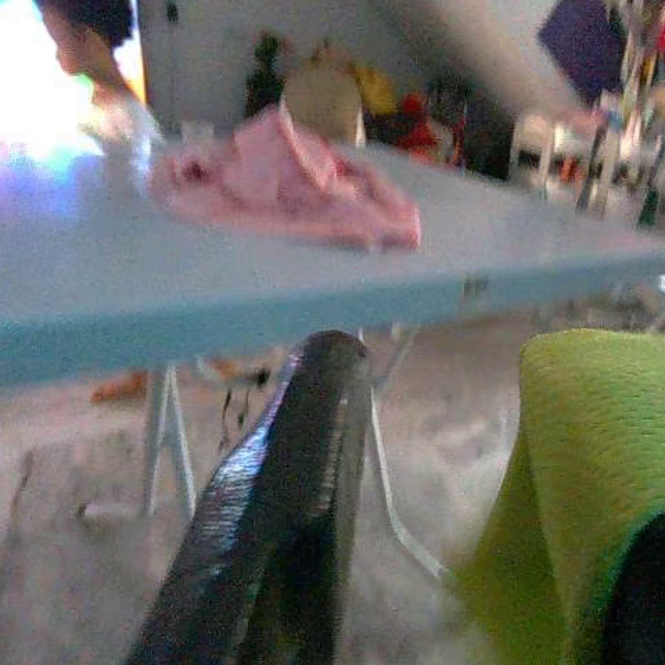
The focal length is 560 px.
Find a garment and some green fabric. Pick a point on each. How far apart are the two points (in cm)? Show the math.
Garment: pixel (275, 179), depth ≈ 52.2 cm
Green fabric: pixel (640, 426), depth ≈ 6.9 cm
Gap in the image plane ≈ 22.0 cm
Depth gap = 52.2 - 6.9 = 45.3 cm
Total distance = √(gap in the image plane² + depth gap²) = √(22.0² + 45.3²) = 50.4 cm
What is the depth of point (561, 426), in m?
0.078
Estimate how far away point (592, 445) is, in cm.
7.0
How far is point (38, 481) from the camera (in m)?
1.130
